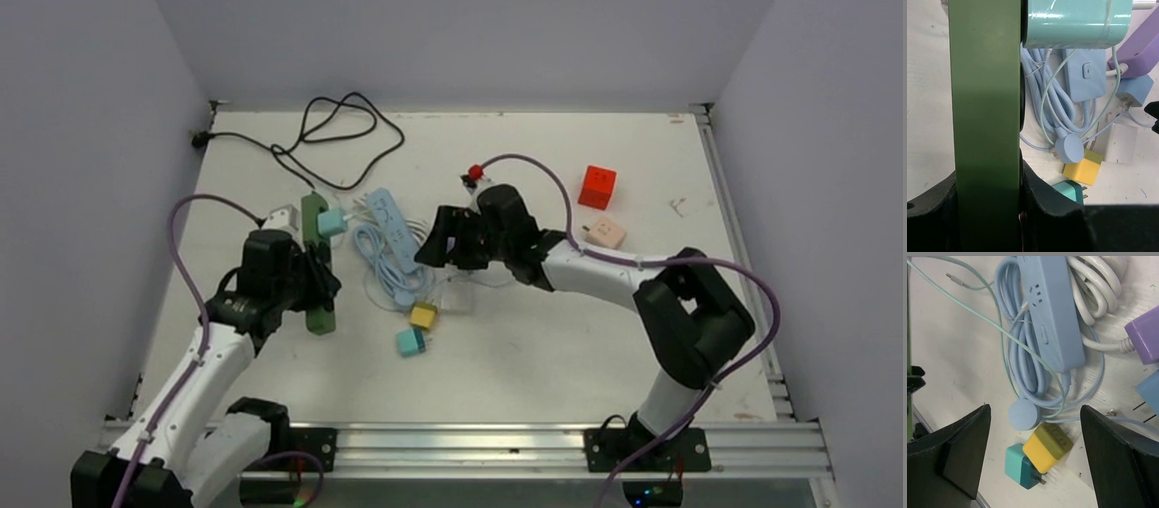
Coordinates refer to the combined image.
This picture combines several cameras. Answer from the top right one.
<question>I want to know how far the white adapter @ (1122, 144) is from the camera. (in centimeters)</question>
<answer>28.8</answer>
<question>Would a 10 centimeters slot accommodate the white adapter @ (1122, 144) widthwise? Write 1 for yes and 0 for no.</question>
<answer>1</answer>
